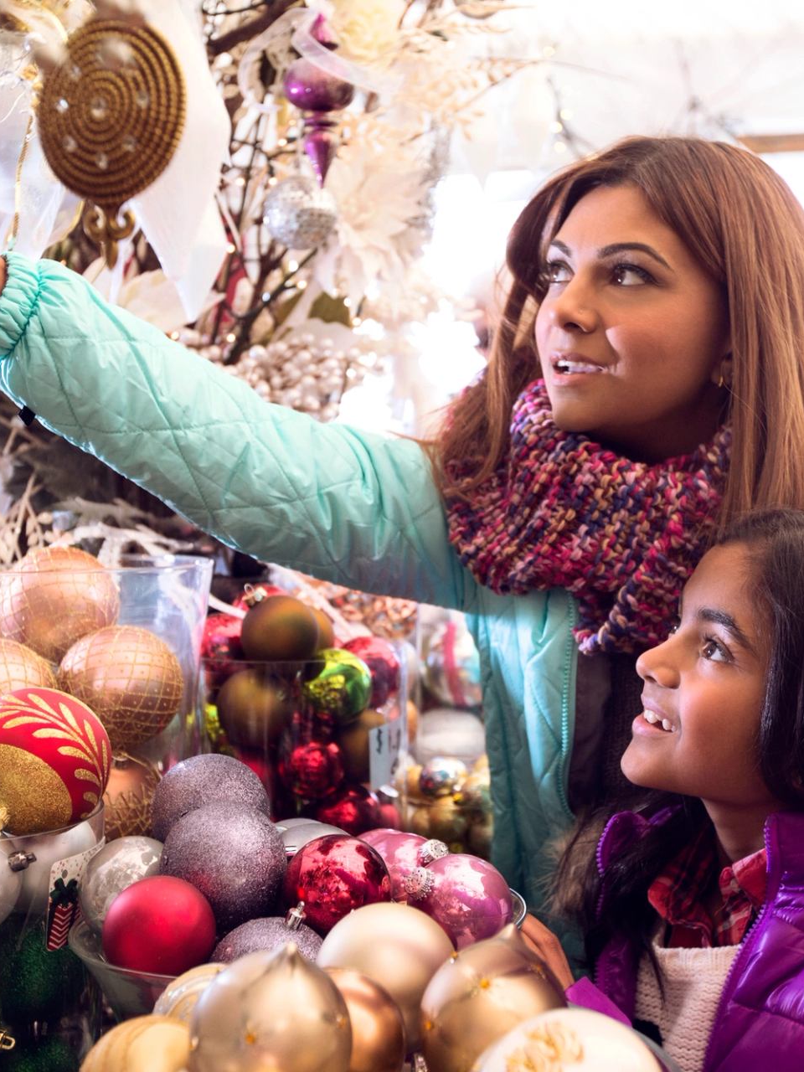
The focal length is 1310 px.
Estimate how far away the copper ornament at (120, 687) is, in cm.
88.5
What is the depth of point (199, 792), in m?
0.813
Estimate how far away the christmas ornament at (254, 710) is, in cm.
106.4
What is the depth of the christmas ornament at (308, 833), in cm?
82.0
